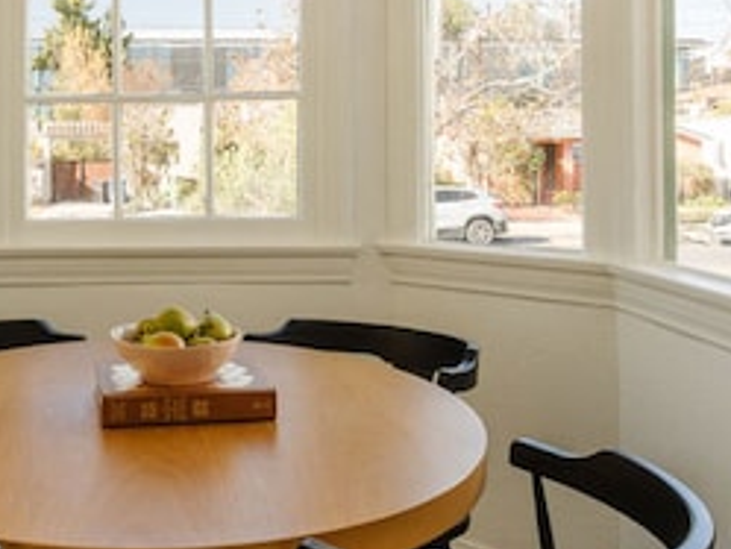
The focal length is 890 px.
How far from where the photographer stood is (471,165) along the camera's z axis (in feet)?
9.07

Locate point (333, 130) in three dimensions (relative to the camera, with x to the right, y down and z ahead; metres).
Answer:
(-0.11, -0.45, 2.77)

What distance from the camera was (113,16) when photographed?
266 cm

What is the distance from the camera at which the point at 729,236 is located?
2.19 m

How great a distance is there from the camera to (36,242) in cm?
268

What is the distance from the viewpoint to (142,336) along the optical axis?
165cm

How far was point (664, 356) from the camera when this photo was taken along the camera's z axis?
236 centimetres

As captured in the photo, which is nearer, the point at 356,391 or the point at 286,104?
the point at 356,391

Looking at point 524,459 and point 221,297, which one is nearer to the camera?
point 524,459

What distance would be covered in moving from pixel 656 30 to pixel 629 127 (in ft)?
0.82

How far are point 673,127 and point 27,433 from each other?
1709mm

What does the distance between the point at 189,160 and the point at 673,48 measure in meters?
1.39

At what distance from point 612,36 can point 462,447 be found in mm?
1365

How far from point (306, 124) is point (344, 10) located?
374 mm

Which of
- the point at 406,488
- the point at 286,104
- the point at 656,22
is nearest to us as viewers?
the point at 406,488

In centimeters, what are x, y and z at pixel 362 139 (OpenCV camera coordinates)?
(-2, -42, 277)

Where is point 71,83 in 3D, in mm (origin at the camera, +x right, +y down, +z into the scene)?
(-929, -601, 2670)

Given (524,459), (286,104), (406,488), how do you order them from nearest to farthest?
(406,488) < (524,459) < (286,104)

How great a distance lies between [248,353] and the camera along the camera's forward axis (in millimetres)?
2162

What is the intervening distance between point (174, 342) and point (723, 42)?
55.9 inches

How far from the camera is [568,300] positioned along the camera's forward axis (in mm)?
2607

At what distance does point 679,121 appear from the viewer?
7.70ft

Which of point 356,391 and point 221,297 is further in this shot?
point 221,297
